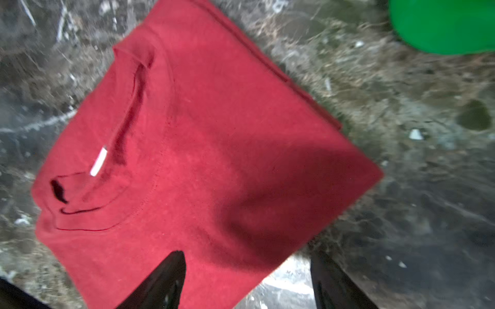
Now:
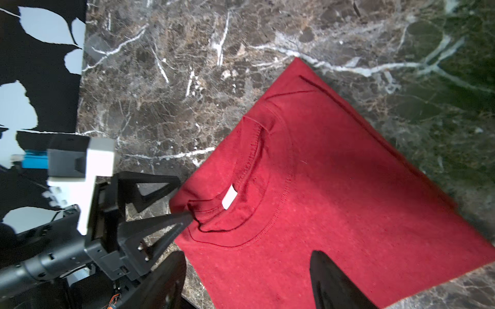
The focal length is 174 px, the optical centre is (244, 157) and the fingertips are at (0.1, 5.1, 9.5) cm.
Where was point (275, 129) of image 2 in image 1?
[155, 64]
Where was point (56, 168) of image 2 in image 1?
out of view
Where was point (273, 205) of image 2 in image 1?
[153, 161]
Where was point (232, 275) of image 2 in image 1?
[112, 267]
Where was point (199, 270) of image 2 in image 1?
[73, 271]
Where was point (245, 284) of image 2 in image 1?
[127, 276]
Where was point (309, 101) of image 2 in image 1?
[191, 24]
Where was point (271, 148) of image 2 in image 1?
[151, 89]
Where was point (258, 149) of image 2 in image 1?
[135, 92]
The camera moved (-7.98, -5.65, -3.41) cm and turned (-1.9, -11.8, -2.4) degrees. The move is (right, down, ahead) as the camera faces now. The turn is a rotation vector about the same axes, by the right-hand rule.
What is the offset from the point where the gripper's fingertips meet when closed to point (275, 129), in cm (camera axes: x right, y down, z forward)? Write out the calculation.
Same point in image 1: (155, 64)
Lens distortion: small
Corrected for the turn = (155, 64) rotated by (1.9, 11.8, 2.4) degrees = (199, 61)
Shift in x = 199 - 275 = -76 px
Pixels from centre = 199 - 244 = -45 px
Depth = (focal length * move right - pixels from centre * move ahead) / shift = (174 * (-7.98) - (-45) * (-3.41)) / (-76) = (-1388.52 - 153.45) / (-76) = -1541.97 / (-76) = 20.3 cm
Right of the camera ~ 3.6 cm
Down from the camera ~ -3.1 cm
From the fingertips = (right, down, depth) - fingertips = (3.6, -3.1, 20.3) - (0.1, 5.1, 9.5) = (3.5, -8.2, 10.8) cm
If I closed now, would that point be between the fingertips? no
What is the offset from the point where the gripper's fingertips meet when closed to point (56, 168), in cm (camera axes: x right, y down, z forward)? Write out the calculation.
Same point in image 1: out of view, so can't triangulate
Estimated depth ~ 16.5 cm
Right of the camera ~ -18.0 cm
Down from the camera ~ 0.9 cm
From the fingertips = (right, down, depth) - fingertips = (-18.0, 0.9, 16.5) - (0.1, 5.1, 9.5) = (-18.1, -4.2, 7.0) cm
If I closed now, would that point be between the fingertips? no
